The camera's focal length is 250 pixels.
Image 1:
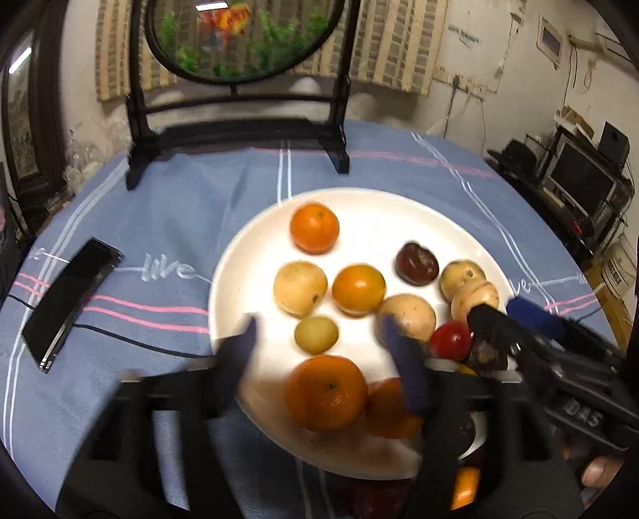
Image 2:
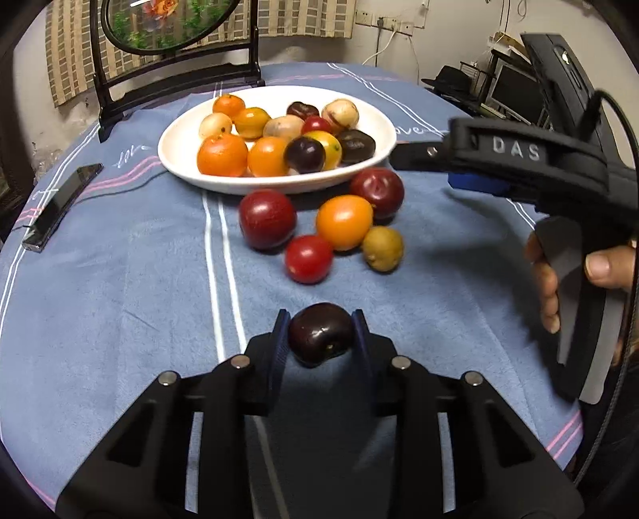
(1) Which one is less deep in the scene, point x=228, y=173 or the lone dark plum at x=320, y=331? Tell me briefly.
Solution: The lone dark plum at x=320, y=331, it seems.
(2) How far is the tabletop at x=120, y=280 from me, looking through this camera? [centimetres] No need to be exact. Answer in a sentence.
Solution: That's 13 centimeters.
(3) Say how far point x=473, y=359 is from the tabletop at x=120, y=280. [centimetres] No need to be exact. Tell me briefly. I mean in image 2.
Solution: Somewhere around 24 centimeters.
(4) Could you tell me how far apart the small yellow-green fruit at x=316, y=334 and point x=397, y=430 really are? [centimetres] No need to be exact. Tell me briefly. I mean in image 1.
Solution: About 7 centimeters apart.
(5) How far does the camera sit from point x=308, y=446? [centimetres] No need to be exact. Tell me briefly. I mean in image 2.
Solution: Looks like 9 centimeters.
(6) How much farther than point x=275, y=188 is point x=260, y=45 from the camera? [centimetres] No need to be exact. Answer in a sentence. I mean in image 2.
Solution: Depth difference is 61 centimeters.
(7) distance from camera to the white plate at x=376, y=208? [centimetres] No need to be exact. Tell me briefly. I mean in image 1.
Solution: Depth: 25 centimeters.
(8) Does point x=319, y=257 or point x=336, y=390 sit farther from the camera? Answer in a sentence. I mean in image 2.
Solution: That would be point x=319, y=257.
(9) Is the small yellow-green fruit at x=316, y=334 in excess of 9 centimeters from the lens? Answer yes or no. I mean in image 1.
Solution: Yes.
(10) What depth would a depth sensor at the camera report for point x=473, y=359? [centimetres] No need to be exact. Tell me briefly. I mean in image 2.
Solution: 12 centimeters.
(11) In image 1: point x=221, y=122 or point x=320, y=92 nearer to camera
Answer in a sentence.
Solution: The closer one is point x=221, y=122.
